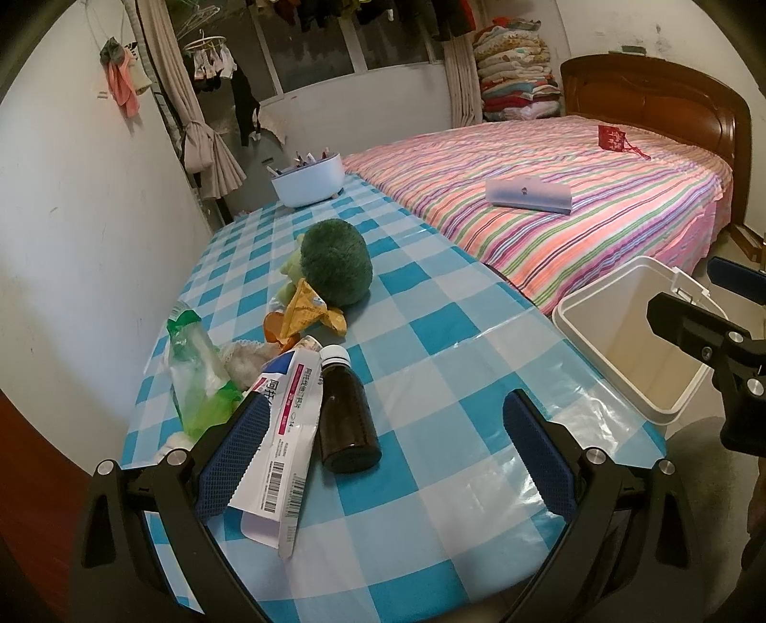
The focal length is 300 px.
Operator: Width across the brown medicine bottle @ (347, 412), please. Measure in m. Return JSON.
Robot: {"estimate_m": 0.037}
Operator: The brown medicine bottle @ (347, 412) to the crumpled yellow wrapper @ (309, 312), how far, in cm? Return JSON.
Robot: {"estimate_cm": 13.0}
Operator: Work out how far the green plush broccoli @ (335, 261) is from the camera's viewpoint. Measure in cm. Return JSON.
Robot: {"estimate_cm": 29.6}
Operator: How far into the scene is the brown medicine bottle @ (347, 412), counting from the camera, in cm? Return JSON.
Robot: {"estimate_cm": 20.1}
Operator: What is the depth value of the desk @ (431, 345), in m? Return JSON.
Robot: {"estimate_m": 0.279}
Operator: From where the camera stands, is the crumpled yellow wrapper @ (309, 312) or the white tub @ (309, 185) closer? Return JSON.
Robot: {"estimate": "crumpled yellow wrapper"}
